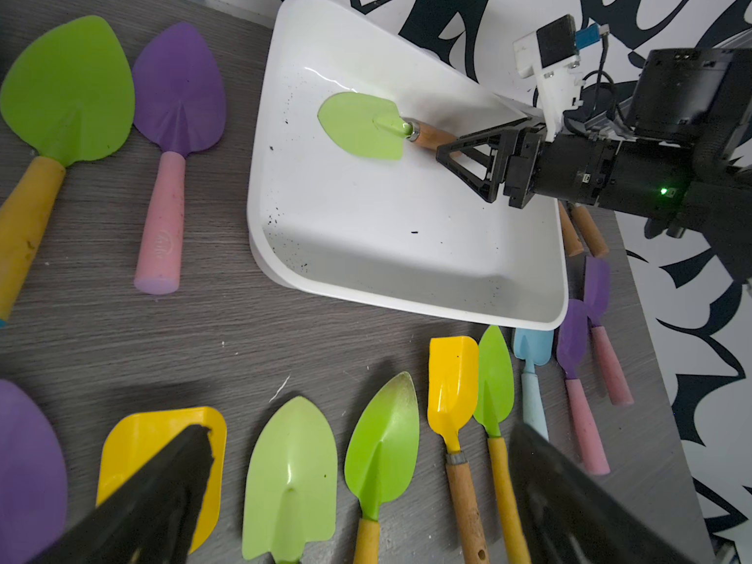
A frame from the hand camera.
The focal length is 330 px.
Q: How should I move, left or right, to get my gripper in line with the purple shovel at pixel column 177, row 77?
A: The answer is left.
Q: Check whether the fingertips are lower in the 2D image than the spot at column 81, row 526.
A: No.
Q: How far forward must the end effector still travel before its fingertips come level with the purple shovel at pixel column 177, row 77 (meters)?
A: Around 0.244 m forward.
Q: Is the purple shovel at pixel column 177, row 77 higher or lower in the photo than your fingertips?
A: In the photo, the purple shovel at pixel column 177, row 77 appears higher than the fingertips.
